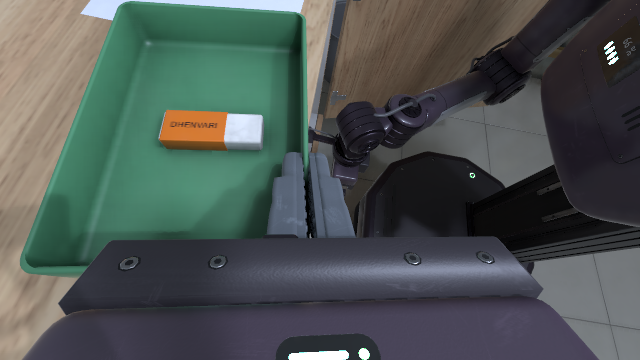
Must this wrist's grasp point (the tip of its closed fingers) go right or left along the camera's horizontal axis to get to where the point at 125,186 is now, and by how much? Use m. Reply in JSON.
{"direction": "left", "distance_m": 0.108}

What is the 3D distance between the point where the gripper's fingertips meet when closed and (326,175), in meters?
0.03

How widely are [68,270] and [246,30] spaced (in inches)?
7.15

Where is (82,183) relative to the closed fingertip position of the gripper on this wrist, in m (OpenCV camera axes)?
(-0.120, 0.009, -0.015)

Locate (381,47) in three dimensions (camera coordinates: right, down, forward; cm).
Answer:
(14.6, -31.4, 64.9)

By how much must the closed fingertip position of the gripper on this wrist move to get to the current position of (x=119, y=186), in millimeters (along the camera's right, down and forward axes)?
(-111, 11, 1)

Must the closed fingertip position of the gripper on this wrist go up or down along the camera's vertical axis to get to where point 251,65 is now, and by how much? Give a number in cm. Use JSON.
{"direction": "up", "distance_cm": 8.1}

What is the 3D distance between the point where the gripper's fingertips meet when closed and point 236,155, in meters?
0.05

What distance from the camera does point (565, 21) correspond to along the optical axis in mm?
422

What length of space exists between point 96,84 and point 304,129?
0.12 m

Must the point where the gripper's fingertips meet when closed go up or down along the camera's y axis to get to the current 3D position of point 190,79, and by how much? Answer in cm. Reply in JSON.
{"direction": "up", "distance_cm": 6.6}

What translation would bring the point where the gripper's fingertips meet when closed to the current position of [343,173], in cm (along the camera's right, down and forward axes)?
(5.3, -0.5, 34.6)

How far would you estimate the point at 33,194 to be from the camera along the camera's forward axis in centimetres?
20.3

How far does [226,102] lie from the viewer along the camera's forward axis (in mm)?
196

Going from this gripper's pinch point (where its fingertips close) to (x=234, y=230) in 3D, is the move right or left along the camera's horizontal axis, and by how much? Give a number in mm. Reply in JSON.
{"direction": "left", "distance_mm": 41}

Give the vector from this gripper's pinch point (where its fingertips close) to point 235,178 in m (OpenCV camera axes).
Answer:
(-0.044, 0.007, 0.010)

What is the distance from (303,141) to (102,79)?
0.416 ft

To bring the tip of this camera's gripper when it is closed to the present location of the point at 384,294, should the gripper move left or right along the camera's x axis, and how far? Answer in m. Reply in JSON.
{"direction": "right", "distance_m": 0.024}

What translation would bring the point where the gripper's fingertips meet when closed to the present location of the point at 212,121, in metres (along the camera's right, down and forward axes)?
(-0.059, -0.030, 0.010)

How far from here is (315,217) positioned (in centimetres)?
10.7
